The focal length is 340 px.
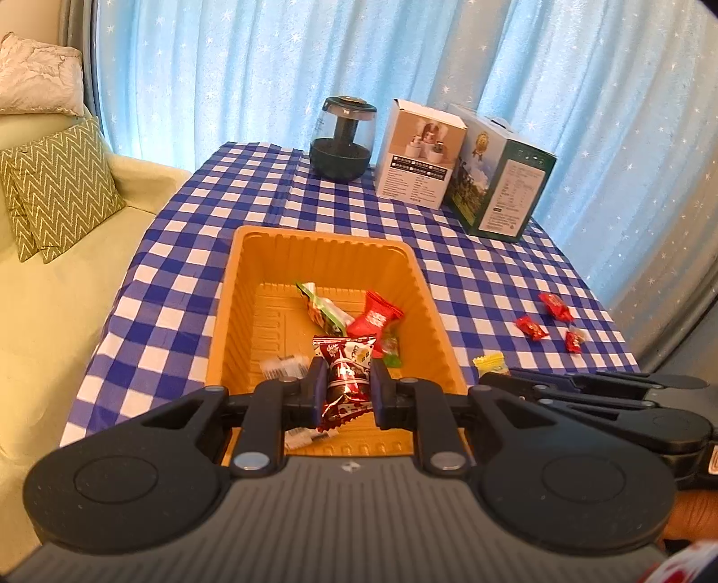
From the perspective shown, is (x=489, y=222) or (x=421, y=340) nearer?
(x=421, y=340)

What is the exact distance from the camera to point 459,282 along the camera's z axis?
0.489 meters

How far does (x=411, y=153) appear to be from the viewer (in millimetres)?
587

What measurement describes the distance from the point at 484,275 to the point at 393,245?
20.0 cm

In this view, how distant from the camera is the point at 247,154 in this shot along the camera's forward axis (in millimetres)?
681

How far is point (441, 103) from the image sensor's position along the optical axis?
700 mm

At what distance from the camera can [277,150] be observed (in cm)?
72.7

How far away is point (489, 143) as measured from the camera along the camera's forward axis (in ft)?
1.740

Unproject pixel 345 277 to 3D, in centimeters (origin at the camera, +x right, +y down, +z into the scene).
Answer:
(-0.6, -0.8, 41.7)

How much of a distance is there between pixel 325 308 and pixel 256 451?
29.3 centimetres

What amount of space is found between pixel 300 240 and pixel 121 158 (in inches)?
40.38

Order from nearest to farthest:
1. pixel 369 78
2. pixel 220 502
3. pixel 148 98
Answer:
pixel 220 502 → pixel 369 78 → pixel 148 98

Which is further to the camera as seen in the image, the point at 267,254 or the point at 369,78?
the point at 369,78

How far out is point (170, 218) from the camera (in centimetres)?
45.1

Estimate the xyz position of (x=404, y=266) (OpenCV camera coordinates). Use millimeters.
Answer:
(65, -22, 399)

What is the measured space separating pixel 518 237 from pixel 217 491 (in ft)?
2.271

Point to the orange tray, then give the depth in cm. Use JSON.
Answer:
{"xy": [242, 278], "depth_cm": 33.6}

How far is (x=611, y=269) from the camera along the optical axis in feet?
3.019
